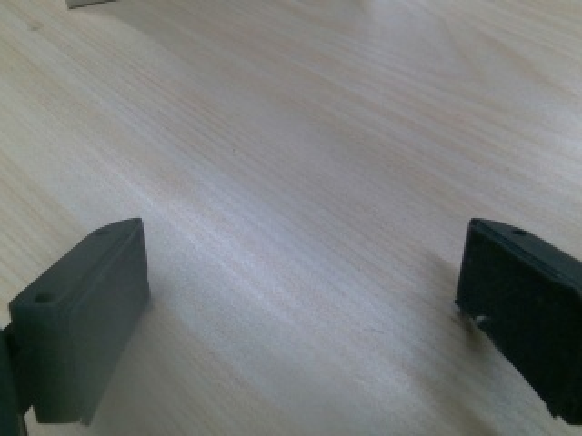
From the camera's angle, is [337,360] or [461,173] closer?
[337,360]

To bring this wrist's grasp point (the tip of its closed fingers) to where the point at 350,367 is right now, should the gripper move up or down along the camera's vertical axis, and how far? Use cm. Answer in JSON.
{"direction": "down", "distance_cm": 3.0}

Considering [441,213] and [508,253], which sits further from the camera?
[441,213]

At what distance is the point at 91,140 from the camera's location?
0.126 metres

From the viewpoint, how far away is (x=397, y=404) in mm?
93

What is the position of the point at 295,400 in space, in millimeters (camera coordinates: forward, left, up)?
(92, -1, -43)

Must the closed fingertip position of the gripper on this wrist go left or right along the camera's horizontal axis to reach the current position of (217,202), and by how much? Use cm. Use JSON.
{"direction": "left", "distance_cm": 2.4}

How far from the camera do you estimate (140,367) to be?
0.308 feet

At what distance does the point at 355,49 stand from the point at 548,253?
0.108 meters

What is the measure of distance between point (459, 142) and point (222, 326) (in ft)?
0.312

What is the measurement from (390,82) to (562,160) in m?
0.061

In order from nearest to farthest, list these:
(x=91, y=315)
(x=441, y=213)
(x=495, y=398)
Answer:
(x=91, y=315), (x=495, y=398), (x=441, y=213)

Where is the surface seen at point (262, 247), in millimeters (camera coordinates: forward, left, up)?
(111, 8, -8)

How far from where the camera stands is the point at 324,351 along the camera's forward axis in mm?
98

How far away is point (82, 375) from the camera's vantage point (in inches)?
2.43

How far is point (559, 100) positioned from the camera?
0.144m

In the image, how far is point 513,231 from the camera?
83 mm

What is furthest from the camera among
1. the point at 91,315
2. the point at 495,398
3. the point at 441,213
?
the point at 441,213

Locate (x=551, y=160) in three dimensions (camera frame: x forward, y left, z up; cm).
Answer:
(13.1, -8.3, 1.8)

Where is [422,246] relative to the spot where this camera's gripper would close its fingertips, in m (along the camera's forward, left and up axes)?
(0.001, -0.035, -0.002)

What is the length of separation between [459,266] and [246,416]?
6.8cm

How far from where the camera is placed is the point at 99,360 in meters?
0.067

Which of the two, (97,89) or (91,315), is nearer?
(91,315)

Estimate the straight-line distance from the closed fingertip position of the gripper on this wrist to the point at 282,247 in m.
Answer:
0.005

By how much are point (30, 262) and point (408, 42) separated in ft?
0.497

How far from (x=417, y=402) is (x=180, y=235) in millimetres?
74

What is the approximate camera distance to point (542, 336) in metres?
0.071
